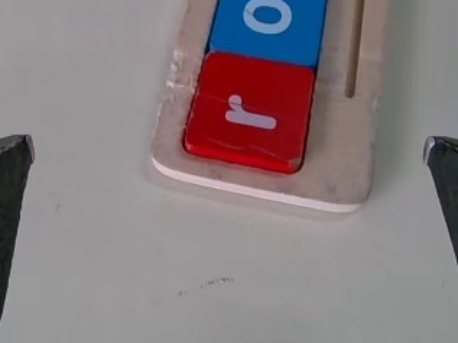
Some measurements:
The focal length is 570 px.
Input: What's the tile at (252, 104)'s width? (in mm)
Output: 30 millimetres
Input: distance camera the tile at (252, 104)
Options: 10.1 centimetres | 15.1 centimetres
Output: 15.1 centimetres
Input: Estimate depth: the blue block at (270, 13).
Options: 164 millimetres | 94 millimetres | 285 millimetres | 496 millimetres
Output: 164 millimetres
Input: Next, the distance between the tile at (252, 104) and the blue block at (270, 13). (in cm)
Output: 3.0 centimetres
